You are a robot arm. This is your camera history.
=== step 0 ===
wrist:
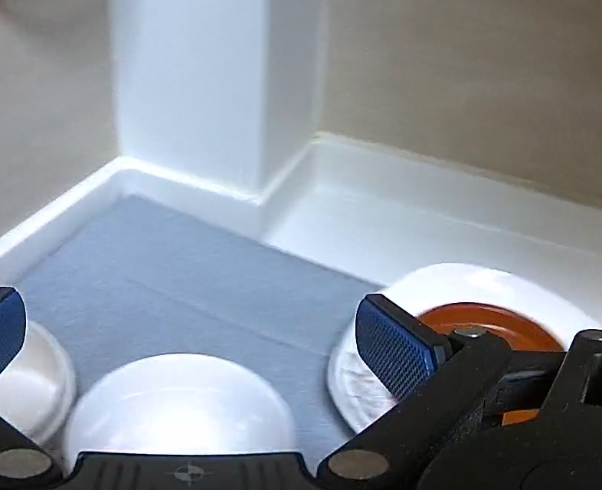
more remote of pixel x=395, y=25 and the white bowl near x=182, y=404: pixel x=395, y=25
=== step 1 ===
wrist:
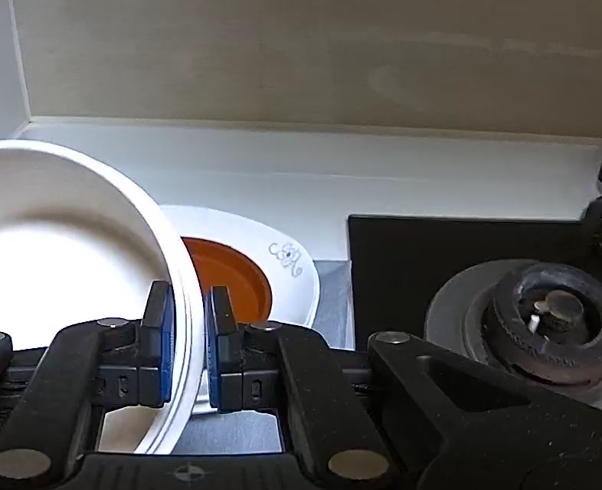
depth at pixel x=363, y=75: 22.5 in
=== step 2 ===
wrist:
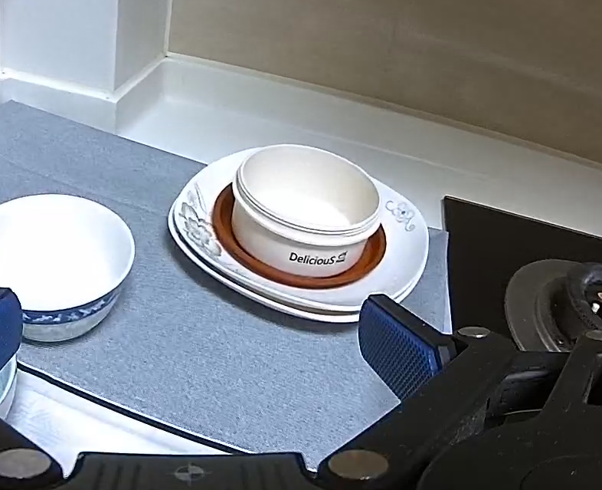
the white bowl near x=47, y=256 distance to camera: 15.0 in
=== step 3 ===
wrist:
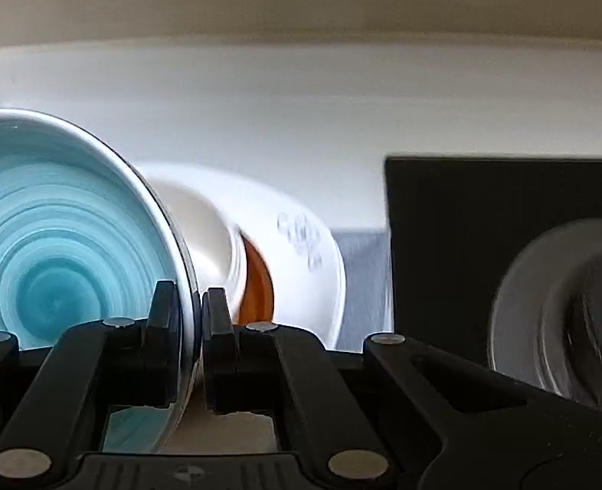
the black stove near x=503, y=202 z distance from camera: 15.1 in
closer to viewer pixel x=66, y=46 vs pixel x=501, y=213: pixel x=501, y=213
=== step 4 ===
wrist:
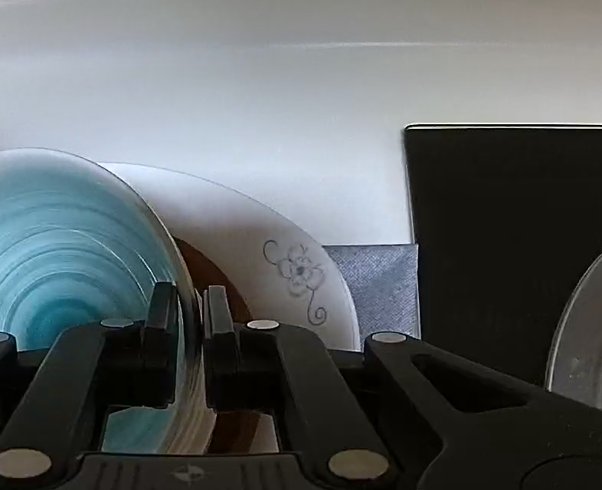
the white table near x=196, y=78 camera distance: 13.5 in
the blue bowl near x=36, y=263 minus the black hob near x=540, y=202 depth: -4.7 in
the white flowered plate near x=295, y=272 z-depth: 9.3 in
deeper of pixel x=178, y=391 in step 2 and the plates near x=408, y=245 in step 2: the plates near x=408, y=245 in step 2
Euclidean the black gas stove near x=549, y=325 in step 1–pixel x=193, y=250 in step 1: 11.4 in
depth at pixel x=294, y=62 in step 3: 17.6 in
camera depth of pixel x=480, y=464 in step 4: 2.4 in
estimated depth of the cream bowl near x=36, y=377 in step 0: 12.7 in
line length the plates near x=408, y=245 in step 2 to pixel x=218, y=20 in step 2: 14.0 in
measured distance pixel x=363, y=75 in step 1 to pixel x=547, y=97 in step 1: 8.4 in
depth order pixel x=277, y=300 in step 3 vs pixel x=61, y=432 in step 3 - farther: pixel x=277, y=300 in step 3
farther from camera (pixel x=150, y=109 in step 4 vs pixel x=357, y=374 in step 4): pixel x=150, y=109 in step 4
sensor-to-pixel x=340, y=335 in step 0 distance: 16.9 in
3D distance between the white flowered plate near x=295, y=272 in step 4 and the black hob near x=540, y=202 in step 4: 5.5 in
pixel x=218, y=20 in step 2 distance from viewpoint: 25.1 in
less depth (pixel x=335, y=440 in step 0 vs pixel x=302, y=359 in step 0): pixel x=335, y=440 in step 0
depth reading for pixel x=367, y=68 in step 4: 13.4 in
